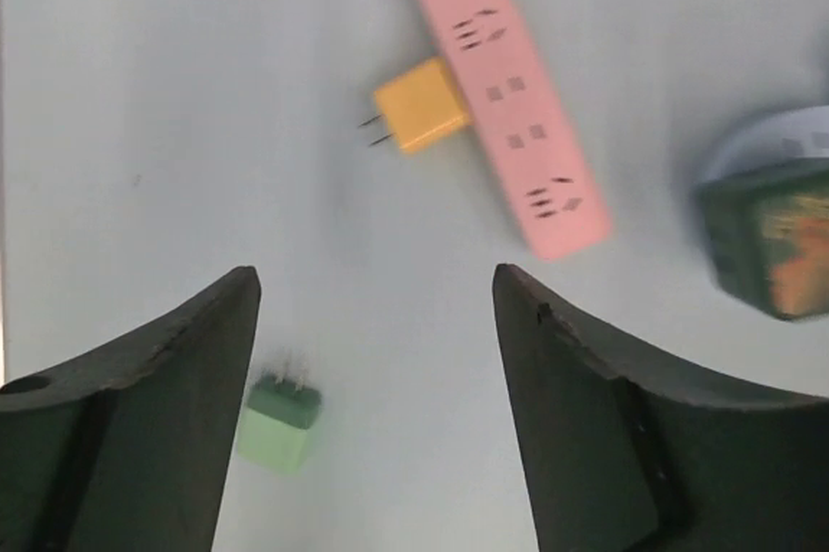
From the wrist camera, does the yellow plug show up left or right of the gripper?
=> right
What distance along the pointing axis separates the jaws from the dark green cube? Report lengths in inches.
=> 1.9
Give the distance from the end effector fingertips to the pink power strip. Report lengths in inches.
=> 7.3
how far sideways is the dark green cube from the tool tip
Report lengths in inches.
=> right: 6.2
What is the depth gap between the gripper fingertips and the yellow plug, along the approach direction only? Report lengths in inches.
=> 6.3
